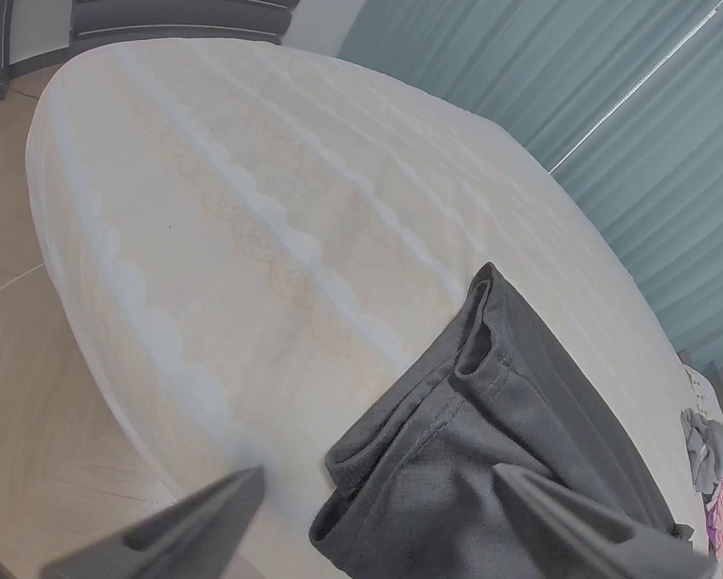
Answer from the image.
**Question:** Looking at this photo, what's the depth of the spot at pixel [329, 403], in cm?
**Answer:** The distance from the camera to the spot at pixel [329, 403] is 10.4 centimeters.

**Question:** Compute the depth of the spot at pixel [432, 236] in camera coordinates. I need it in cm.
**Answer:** The spot at pixel [432, 236] sits 20.6 centimeters from the camera.

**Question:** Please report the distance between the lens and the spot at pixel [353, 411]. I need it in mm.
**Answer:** Looking through the camera, the spot at pixel [353, 411] is about 106 millimeters away.

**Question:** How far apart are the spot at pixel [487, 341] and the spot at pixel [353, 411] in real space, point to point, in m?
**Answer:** Going straight from the spot at pixel [487, 341] to the spot at pixel [353, 411] covers 0.078 meters.

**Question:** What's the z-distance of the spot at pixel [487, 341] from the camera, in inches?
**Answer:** The range from the camera to the spot at pixel [487, 341] is 5.3 inches.

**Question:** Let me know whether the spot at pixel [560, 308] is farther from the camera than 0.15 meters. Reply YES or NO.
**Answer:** YES

